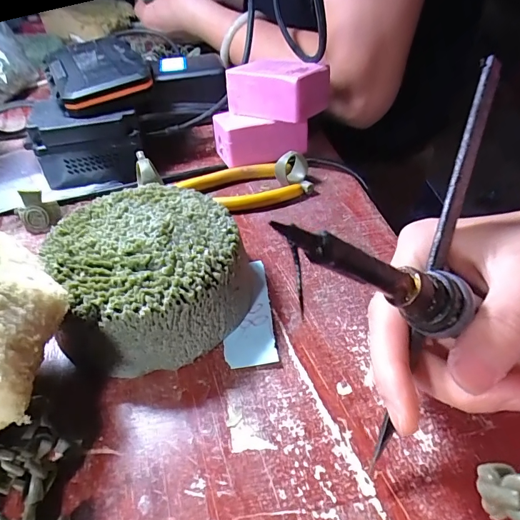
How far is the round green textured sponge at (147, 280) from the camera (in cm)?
21.5
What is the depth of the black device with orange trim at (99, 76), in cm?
33.2
